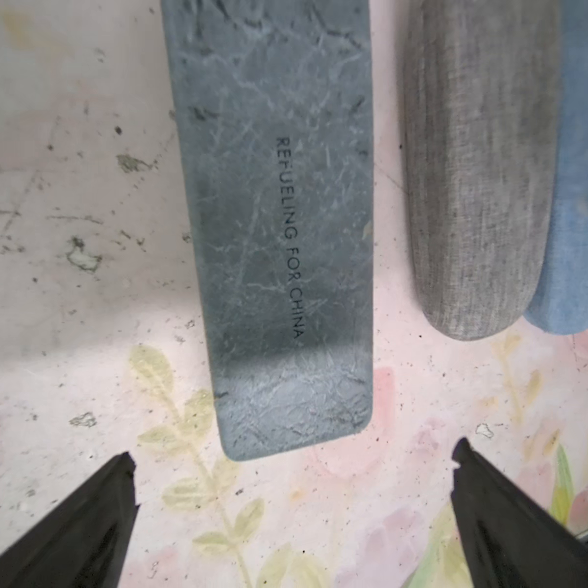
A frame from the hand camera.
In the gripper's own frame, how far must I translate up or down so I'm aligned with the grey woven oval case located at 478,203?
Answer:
Up by 5.6 centimetres
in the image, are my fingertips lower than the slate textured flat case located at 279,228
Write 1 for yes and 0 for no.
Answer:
1
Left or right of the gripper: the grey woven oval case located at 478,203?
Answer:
Right
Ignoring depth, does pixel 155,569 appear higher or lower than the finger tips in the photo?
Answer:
Lower
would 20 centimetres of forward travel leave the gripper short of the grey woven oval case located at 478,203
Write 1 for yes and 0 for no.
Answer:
0
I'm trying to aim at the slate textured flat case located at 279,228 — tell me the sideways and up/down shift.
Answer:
Left by 0.6 centimetres, then up by 5.4 centimetres
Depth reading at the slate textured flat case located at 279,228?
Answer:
11.1 centimetres
